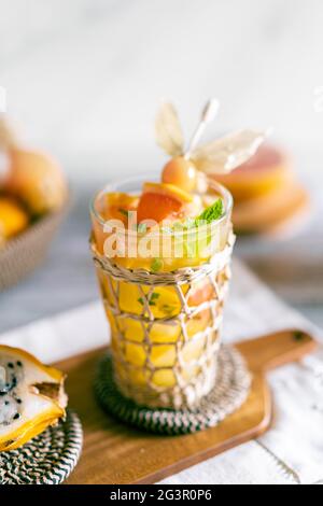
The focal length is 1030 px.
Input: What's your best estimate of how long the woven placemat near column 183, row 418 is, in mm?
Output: Approximately 98 mm.
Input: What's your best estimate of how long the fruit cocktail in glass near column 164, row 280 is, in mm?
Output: Approximately 161 mm.
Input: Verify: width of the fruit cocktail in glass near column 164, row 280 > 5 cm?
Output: yes
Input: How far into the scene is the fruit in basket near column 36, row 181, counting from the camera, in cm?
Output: The depth is 87.7 cm.
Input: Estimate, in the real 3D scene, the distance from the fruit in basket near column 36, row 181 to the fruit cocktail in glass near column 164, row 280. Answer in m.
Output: My estimate is 0.291 m.
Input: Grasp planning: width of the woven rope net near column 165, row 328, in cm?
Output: Approximately 8.5 cm.
